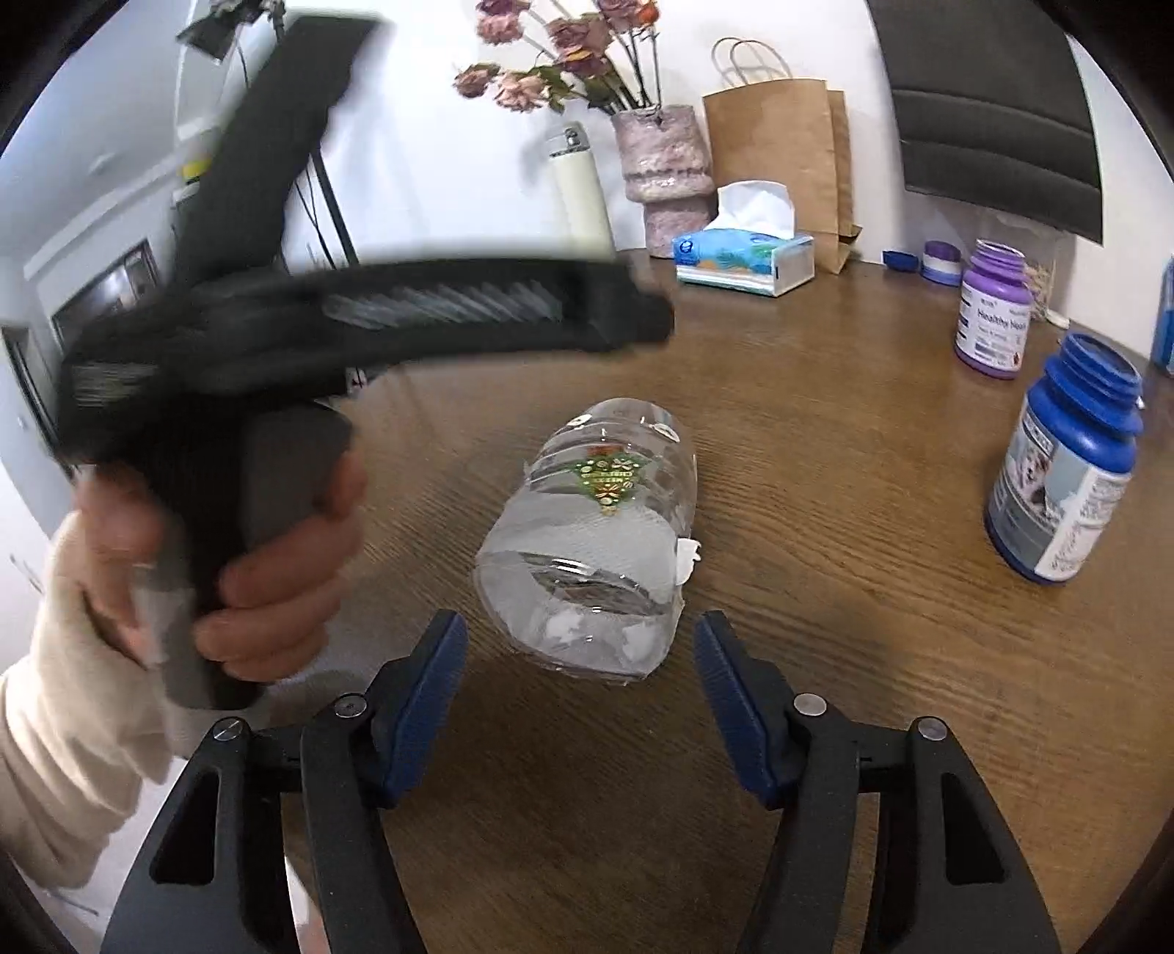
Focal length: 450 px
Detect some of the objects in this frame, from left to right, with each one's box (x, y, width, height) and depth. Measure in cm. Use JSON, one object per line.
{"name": "white cylindrical bottle", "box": [548, 122, 67, 136], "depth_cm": 48.9}
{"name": "pink ceramic vase", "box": [613, 106, 102, 152], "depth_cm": 48.0}
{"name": "tissue pack", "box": [674, 228, 141, 68], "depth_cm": 37.8}

